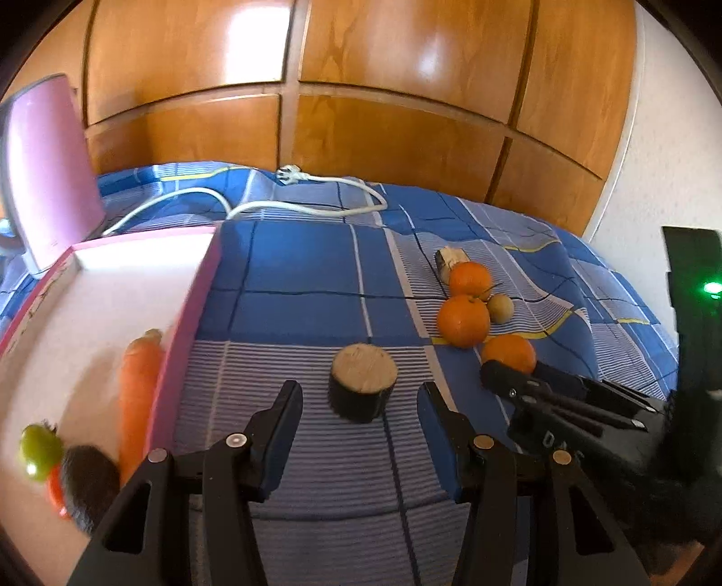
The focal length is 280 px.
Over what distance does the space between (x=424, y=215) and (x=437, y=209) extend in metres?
0.040

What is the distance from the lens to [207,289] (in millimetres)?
183

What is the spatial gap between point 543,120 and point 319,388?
1.971ft

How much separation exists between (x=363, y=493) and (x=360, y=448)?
0.081 feet

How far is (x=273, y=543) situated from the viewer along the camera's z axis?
0.084m

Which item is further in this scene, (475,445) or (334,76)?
(334,76)

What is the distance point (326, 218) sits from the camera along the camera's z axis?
0.914ft

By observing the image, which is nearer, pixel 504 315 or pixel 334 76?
pixel 504 315

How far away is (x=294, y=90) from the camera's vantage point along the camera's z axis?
11.86 inches

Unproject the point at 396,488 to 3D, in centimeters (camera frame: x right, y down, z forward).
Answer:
(1.8, 8.5, 11.3)

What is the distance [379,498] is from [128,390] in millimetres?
130

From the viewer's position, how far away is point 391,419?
144 millimetres

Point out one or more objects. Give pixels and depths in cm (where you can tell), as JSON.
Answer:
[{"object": "dark round chunk", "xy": [363, 382], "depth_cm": 12.9}, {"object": "pink tray", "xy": [90, 293]}, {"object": "carrot", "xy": [138, 392], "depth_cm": 9.4}]

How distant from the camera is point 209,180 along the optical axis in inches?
13.22

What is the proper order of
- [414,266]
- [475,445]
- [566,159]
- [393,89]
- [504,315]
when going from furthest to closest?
[566,159] → [393,89] → [414,266] → [504,315] → [475,445]

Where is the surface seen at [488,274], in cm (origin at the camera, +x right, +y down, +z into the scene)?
(11.2, -3.3, 21.9)

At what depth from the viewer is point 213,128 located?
0.309m

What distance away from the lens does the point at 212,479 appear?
0.182 ft
